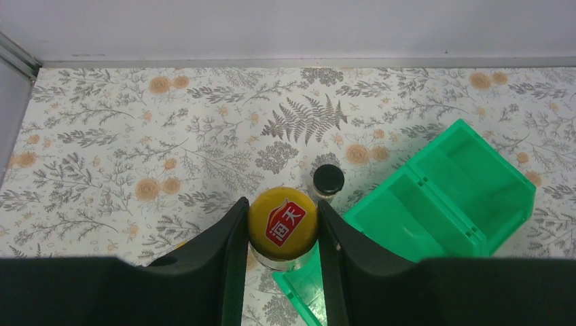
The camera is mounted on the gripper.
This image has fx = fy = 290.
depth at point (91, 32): 508 mm
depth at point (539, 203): 479 mm
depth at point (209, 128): 520 mm
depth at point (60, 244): 453 mm
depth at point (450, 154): 493 mm
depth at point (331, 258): 96 mm
